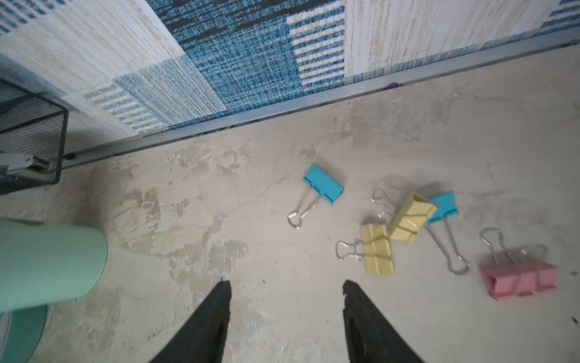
### The pink clip near [519, 279] sideways from the fingers: how far? (in centimetres) Digits only. Use signs: + is left.
-21.6

### The lone teal clip near [323, 185] sideways from the fingers: how far? (in centimetres) Digits only. Use signs: + is left.
-4.6

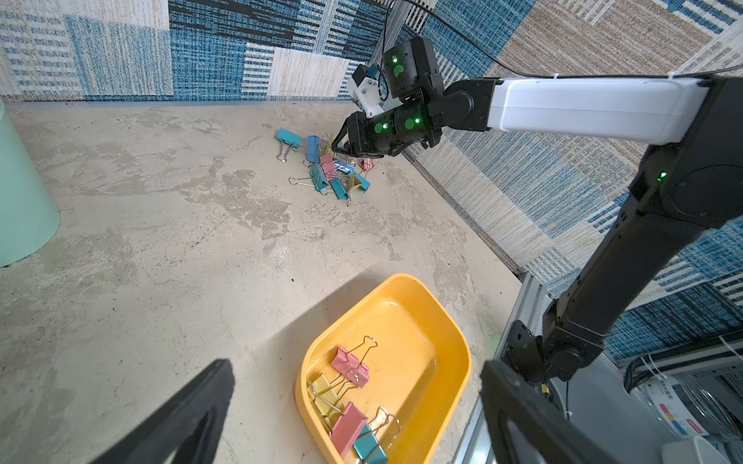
### The yellow storage box near [406, 321] sideways from the fingers: how far? (in centimetres) Digits only. Positive means left.
-8.0

